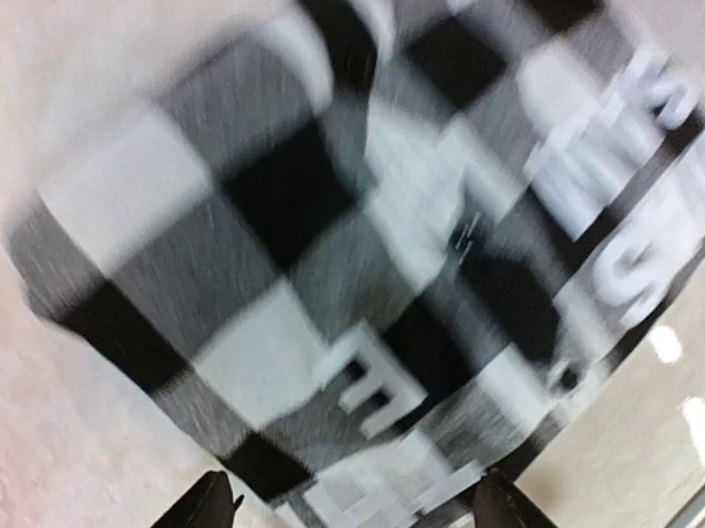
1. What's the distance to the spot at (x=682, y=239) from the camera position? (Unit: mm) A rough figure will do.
157 millimetres
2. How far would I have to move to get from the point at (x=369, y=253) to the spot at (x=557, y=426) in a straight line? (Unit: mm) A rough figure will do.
103 millimetres
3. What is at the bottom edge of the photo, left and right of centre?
Those are the dark tips of the gripper's fingers.
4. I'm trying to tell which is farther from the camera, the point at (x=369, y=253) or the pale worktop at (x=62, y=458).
the pale worktop
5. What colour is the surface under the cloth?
Pale beige or off-white
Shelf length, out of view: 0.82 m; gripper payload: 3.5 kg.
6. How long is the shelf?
The shelf is 0.82 m long.
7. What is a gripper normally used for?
It is used for grasping and holding objects.
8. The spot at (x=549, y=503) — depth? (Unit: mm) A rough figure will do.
189 millimetres
